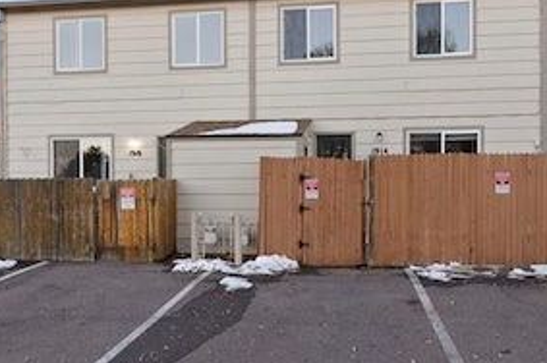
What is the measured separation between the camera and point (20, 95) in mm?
14274

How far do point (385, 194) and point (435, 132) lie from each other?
139 inches

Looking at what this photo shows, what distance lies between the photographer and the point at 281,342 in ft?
19.4

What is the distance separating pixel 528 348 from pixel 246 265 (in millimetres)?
5013

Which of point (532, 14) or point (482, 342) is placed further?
point (532, 14)

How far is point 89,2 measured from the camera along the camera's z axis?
14.0 metres

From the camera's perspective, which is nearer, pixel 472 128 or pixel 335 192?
pixel 335 192

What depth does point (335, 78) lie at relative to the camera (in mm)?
13212

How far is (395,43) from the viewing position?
13094 millimetres

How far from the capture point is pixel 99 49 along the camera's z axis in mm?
14159

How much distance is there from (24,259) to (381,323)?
7.17 metres

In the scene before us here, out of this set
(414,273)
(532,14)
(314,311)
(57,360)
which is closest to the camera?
(57,360)

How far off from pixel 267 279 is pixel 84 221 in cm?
384

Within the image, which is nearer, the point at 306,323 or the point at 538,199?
the point at 306,323

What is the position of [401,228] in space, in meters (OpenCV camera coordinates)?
(2.11, 0.80, 9.99)

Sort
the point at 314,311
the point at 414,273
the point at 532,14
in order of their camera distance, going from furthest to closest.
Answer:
the point at 532,14
the point at 414,273
the point at 314,311

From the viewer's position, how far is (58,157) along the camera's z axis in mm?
14164

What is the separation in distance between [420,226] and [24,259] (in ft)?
23.1

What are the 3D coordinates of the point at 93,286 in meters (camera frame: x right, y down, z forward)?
(-2.59, 1.53, 8.62)

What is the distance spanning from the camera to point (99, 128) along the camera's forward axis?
1394 centimetres

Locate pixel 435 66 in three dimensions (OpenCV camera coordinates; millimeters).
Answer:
(3420, -2397, 12953)

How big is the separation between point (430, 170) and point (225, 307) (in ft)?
14.7

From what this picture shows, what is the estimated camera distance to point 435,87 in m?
12.9
